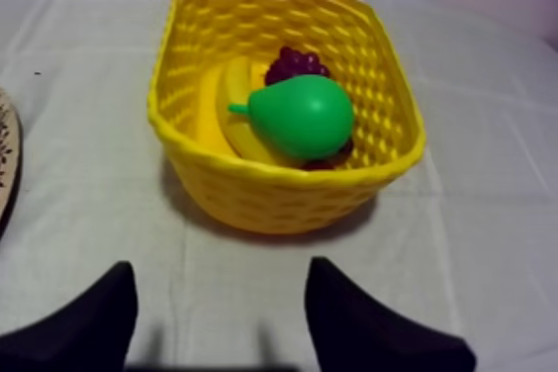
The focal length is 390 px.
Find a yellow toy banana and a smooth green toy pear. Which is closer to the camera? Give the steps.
Yellow toy banana: at (222, 104), depth: about 33.5 cm
Smooth green toy pear: at (304, 114), depth: about 26.5 cm
Comparison: 26.5 < 33.5
Answer: smooth green toy pear
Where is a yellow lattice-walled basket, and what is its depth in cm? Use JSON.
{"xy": [289, 203], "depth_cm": 23.0}
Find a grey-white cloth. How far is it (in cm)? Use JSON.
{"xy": [487, 246], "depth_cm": 30.5}
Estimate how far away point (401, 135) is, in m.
0.262
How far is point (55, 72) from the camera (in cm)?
36.8
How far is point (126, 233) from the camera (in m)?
0.283
